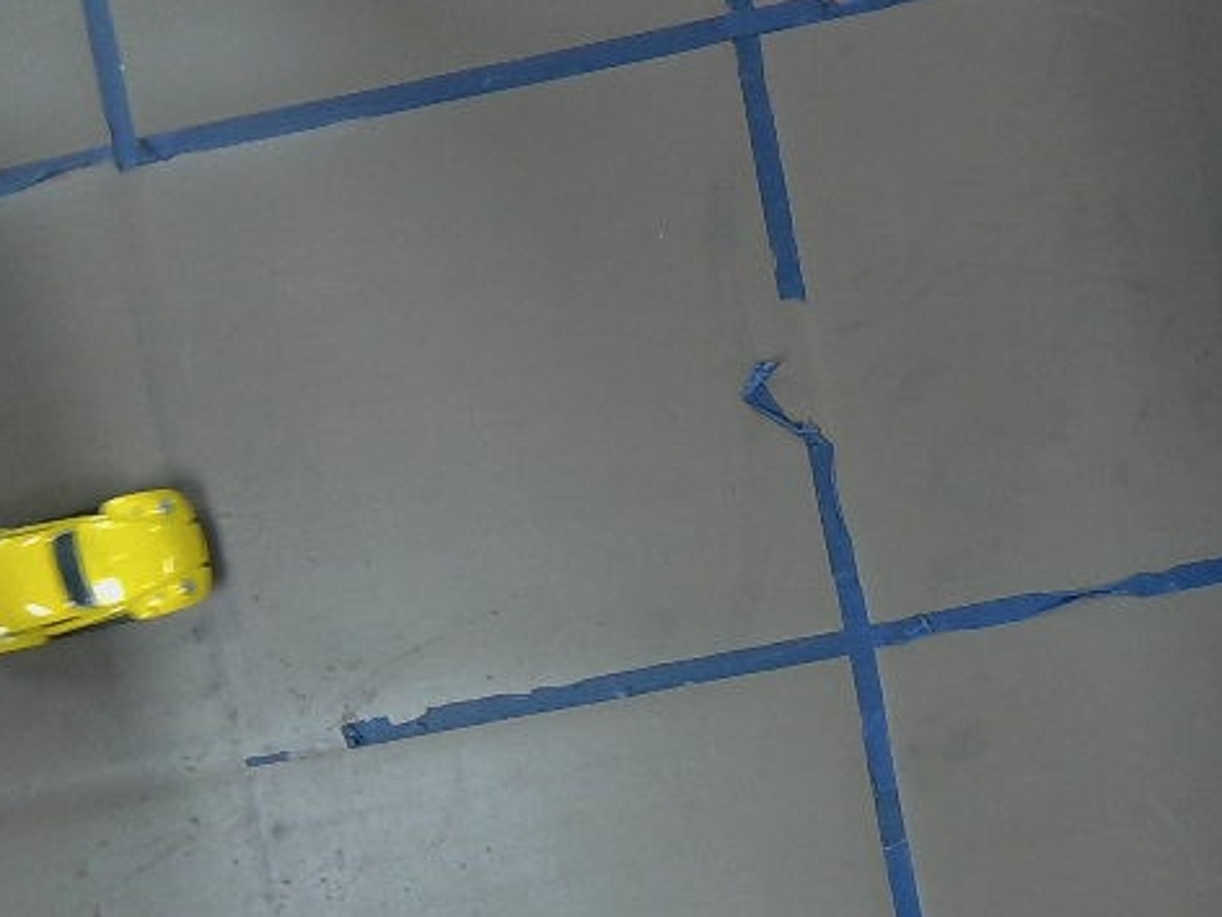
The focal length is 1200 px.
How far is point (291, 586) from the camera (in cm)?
47.6
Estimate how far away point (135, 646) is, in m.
0.480
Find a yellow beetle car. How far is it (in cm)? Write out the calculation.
Location: (133, 558)
Edges: (54, 521), (81, 629)
Size in the image = √((81 - 54)² + (629 - 521)²) = 111 px
True size ≈ 4.2 cm
Depth = focal length · true size / size in the image = 1200 · 4.2 / 111 = 45.4 cm
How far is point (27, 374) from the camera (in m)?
0.470
